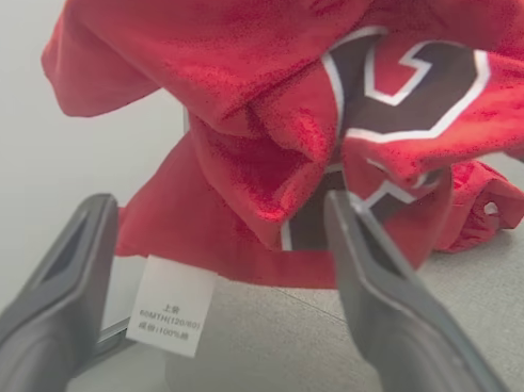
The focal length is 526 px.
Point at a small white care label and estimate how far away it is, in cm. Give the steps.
Position in the image: (172, 304)
Opposite edges: (161, 349), (185, 265)
Span in pixels = sqrt((185 - 161)**2 + (349 - 265)**2) = 87 px
Physical span ~ 2.7 cm
Depth = focal length * physical span / span in pixels = 526 * 2.7 / 87 = 16.3 cm
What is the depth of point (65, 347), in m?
0.075
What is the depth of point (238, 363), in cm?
54.9
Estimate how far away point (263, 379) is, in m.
0.523
